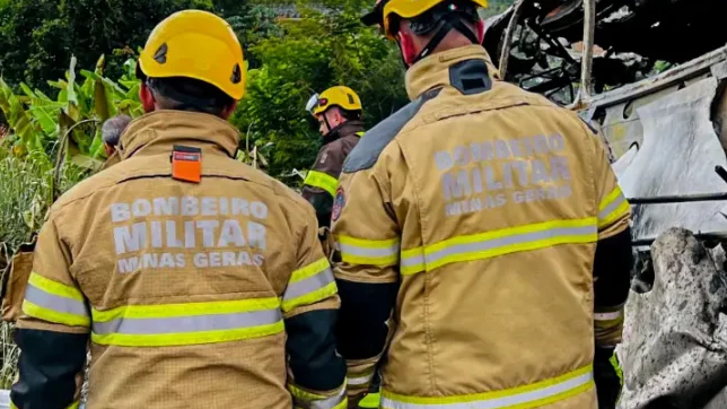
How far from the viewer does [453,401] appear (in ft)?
6.10

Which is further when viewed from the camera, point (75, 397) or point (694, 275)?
point (694, 275)

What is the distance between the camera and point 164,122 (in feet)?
6.25

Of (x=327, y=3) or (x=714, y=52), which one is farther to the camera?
(x=327, y=3)

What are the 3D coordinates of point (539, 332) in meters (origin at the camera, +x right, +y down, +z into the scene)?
(0.39, 0.28, 1.88)

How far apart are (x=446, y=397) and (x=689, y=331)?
1307 millimetres

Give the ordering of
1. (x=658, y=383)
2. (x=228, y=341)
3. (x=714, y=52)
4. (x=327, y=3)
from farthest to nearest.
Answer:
(x=327, y=3), (x=714, y=52), (x=658, y=383), (x=228, y=341)

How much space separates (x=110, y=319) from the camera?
179cm

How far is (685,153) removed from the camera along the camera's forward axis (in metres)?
3.63

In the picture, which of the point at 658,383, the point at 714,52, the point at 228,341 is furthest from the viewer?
the point at 714,52

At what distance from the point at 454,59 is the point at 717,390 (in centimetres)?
149

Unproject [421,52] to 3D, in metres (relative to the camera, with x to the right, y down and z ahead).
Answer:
(0.14, -0.37, 2.11)

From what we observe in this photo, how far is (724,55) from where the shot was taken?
3363mm

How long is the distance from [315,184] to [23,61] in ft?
72.5

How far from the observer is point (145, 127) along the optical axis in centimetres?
192

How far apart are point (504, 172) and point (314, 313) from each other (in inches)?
20.2

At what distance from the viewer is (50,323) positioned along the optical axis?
70.0 inches

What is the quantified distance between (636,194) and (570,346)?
2.27 meters

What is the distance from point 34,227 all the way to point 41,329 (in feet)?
10.7

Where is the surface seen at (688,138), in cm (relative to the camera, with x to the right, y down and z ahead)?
(140, -29, 366)

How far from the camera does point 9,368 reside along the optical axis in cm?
467

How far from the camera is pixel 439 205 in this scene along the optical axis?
186 centimetres

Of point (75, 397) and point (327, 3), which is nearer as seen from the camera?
point (75, 397)
